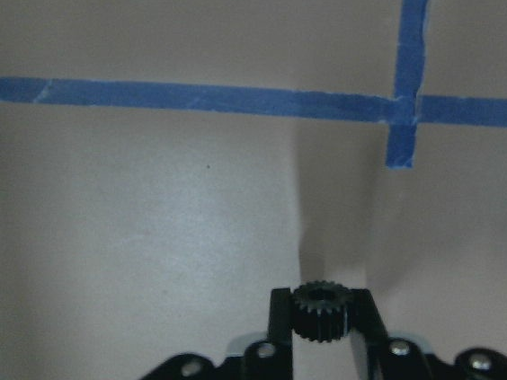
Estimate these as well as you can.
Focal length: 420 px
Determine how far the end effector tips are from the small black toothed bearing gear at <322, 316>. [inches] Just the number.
1.1
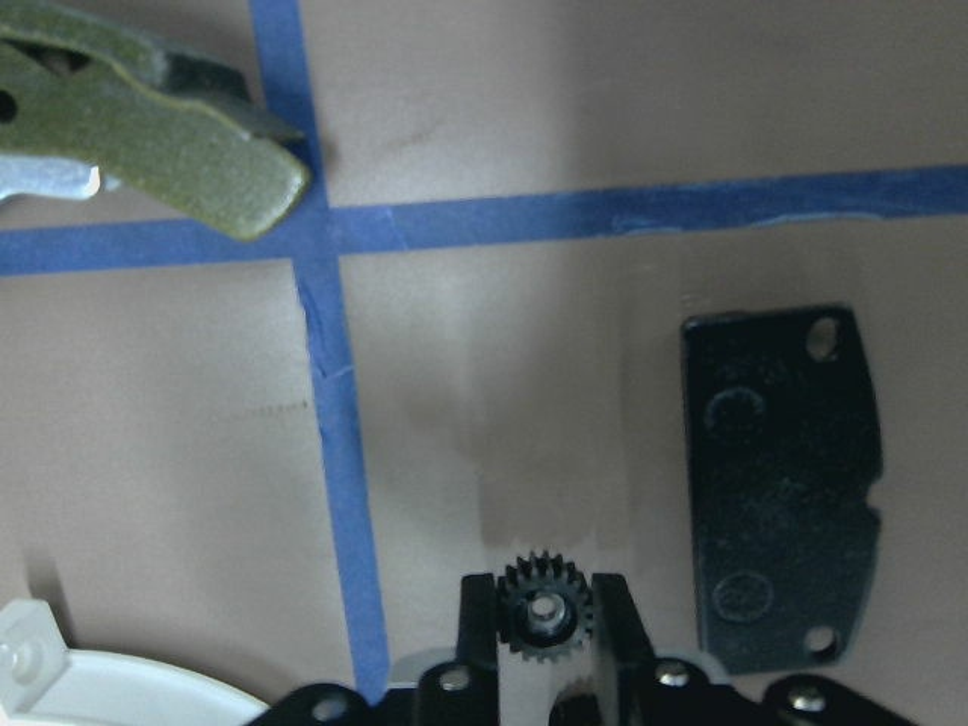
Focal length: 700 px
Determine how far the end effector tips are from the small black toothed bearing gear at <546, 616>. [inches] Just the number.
0.4
